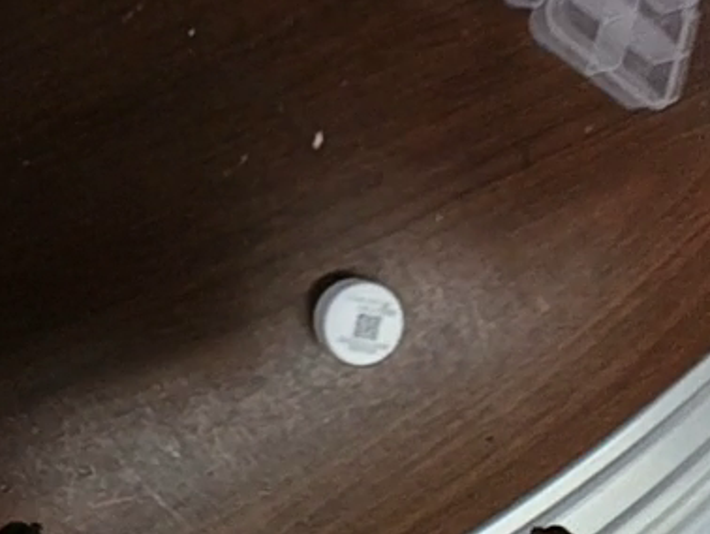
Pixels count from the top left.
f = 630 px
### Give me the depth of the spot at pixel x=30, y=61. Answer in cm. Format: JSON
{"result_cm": 16.2}

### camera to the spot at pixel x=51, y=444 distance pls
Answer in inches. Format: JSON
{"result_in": 6.9}

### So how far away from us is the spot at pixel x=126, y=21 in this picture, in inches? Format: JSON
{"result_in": 6.7}

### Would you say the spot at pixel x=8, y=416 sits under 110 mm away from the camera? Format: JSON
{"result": false}

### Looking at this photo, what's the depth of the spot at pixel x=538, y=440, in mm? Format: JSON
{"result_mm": 232}

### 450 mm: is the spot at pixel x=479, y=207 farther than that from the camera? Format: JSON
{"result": false}

